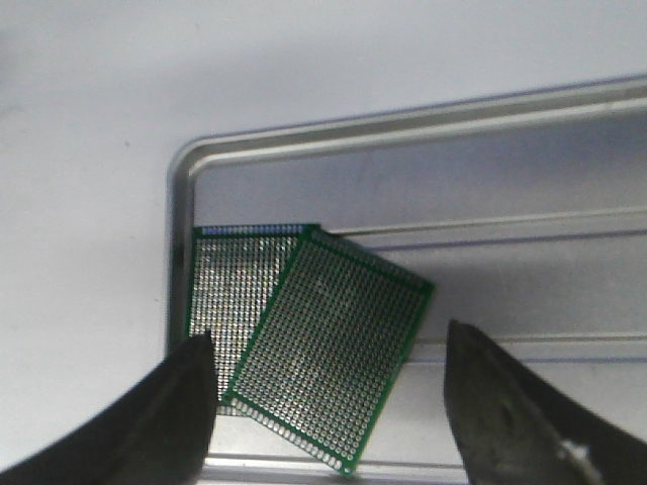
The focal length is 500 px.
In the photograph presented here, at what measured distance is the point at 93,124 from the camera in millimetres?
264

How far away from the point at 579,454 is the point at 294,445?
153mm

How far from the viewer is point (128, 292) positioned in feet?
0.779

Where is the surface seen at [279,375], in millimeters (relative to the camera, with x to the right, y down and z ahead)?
(-17, 60, 208)

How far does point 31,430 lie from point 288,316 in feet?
0.444

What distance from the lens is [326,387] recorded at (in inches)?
7.95

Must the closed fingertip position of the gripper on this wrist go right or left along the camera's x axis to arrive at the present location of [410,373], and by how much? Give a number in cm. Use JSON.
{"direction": "right", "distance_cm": 3.2}

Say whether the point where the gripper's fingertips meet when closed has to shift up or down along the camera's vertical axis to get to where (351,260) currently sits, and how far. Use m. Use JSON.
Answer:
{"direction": "up", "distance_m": 0.020}

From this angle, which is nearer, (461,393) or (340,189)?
(461,393)

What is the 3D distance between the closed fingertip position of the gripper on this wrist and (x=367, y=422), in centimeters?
9.1

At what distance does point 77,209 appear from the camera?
0.255 metres

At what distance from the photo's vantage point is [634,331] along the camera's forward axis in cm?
18.0

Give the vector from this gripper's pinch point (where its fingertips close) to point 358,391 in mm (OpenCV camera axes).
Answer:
(12, 32, 82)

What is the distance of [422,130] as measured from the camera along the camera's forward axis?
21.5cm

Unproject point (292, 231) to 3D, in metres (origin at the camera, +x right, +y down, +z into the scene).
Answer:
(-0.012, 0.000, 0.220)

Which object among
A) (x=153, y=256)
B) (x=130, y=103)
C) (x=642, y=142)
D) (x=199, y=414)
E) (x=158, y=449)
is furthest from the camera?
(x=130, y=103)

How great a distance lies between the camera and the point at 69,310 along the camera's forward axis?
0.798ft

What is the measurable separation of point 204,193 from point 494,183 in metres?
0.130

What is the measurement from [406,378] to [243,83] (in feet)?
0.516

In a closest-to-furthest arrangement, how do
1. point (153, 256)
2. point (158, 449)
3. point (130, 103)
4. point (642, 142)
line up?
1. point (158, 449)
2. point (642, 142)
3. point (153, 256)
4. point (130, 103)

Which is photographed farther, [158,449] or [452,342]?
[452,342]

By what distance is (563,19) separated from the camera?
0.211 metres

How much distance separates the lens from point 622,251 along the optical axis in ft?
0.612

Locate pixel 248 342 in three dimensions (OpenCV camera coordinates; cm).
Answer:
(-3.1, 4.8, 21.4)

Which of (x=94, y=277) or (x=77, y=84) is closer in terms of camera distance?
(x=94, y=277)

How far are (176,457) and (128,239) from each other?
6.77 inches
